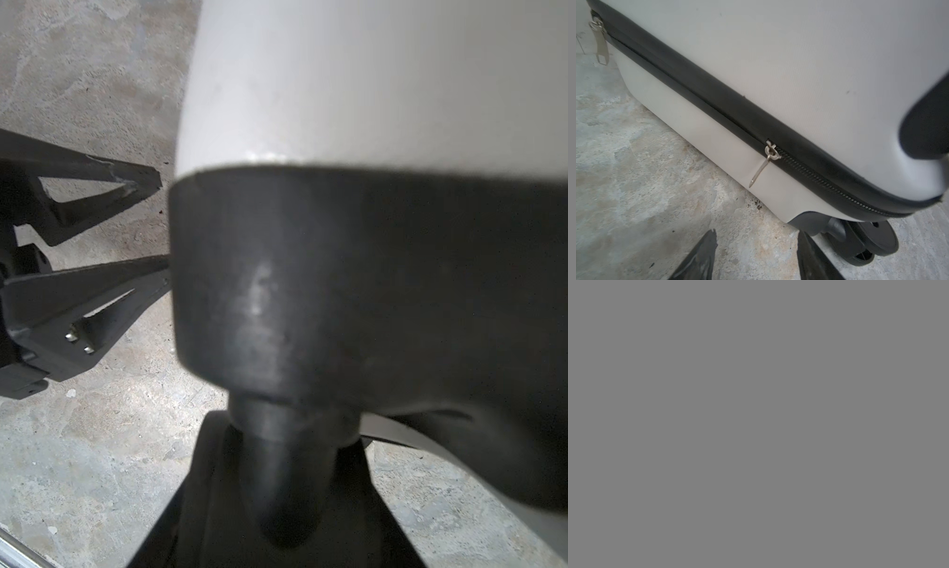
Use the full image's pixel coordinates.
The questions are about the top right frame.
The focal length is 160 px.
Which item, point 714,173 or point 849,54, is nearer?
point 849,54

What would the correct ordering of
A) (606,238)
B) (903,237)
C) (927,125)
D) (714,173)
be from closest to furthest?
1. (927,125)
2. (606,238)
3. (714,173)
4. (903,237)

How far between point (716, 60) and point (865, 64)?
0.274 ft

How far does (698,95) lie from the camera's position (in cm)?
12.6

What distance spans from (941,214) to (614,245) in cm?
47.3

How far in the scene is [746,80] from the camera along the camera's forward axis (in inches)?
3.90

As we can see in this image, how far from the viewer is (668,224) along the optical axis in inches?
5.96

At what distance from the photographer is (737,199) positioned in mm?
189

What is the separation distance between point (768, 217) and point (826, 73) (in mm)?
161

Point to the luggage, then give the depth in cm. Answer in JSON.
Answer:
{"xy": [806, 60], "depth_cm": 7.9}

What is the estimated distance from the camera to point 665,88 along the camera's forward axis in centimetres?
16.4

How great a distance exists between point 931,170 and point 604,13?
260 millimetres

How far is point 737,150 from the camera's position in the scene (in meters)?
0.15

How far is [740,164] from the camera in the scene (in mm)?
162

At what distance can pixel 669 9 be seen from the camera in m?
0.11

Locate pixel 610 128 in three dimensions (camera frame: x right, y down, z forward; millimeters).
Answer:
(-207, -15, 204)

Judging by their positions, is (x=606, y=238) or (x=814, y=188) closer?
(x=814, y=188)

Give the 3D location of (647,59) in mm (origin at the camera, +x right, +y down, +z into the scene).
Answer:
(-103, -67, 139)
